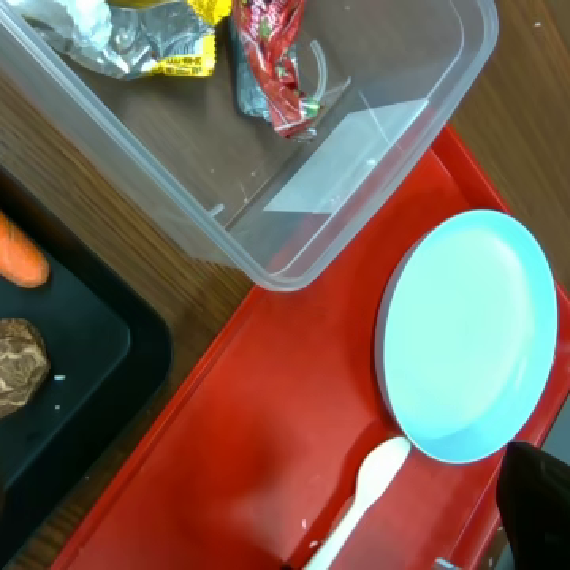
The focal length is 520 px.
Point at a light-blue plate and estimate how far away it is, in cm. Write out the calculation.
Position in the image: (469, 317)
Endpoints: (445, 462), (487, 210)
Apparent size = √((487 - 445)² + (462 - 210)²) = 255 px
Real size ≈ 18.7 cm
Depth = focal length · real size / apparent size = 520 · 18.7 / 255 = 38.1 cm
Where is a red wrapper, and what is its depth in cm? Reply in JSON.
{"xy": [265, 32], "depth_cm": 28.1}
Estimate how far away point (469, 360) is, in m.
0.398
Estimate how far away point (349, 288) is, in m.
0.340
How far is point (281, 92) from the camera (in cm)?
28.1
